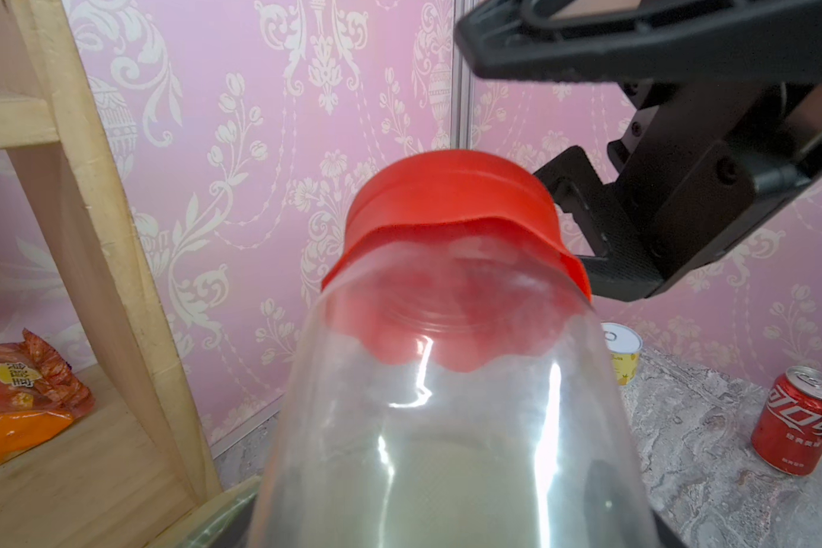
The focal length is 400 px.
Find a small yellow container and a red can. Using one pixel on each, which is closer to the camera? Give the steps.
Small yellow container: pixel (624, 343), depth ~ 62.8 cm
Red can: pixel (802, 412), depth ~ 46.1 cm
Depths: 46.1 < 62.8
Closer: red can
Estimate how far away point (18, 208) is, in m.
0.345
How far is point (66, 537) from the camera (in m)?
0.223
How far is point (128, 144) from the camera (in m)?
0.397
